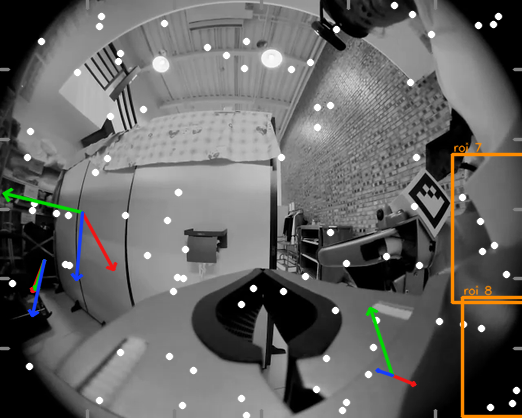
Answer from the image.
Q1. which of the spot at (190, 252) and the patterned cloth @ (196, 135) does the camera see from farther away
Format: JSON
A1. {"estimate": "patterned cloth @ (196, 135)"}

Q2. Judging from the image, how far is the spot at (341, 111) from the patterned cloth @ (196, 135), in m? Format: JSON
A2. {"estimate_m": 2.69}

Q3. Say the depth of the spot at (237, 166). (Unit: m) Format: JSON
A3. {"estimate_m": 0.65}

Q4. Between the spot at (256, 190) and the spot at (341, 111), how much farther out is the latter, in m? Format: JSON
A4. {"estimate_m": 1.13}

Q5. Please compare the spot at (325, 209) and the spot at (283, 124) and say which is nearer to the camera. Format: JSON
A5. {"estimate": "spot at (325, 209)"}

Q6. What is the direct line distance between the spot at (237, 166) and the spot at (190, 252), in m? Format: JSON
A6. {"estimate_m": 0.48}

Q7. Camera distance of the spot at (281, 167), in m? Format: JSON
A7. {"estimate_m": 5.71}

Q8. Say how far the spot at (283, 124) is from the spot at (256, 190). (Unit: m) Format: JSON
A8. {"estimate_m": 6.10}

